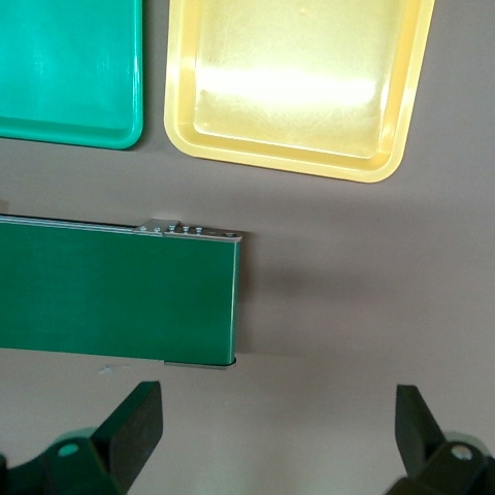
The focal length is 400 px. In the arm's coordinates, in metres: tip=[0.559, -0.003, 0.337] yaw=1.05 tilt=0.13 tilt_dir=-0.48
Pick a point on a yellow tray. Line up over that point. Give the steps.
Yellow tray: at (282, 85)
Where the gripper would land: (295, 231)
Offset right in the image: about -0.011 m
Offset up in the image: about 0.170 m
Image right, in the arm's axes = (cos(yaw), sin(yaw)) = (cos(1.05), sin(1.05)) = (0.498, 0.867)
Image up, in the arm's axes = (-sin(yaw), cos(yaw)) = (-0.867, 0.498)
Move = offset right * image right + offset up * image up = -0.011 * (0.498, 0.867) + 0.170 * (-0.867, 0.498) = (-0.153, 0.075) m
Target = tip + move = (0.559, -0.003) + (-0.153, 0.075) = (0.406, 0.072) m
Distance to move = sqrt((-0.153)^2 + 0.075^2) = 0.170 m
Already lined up (within 0.02 m)? 0.170 >= 0.02, so no
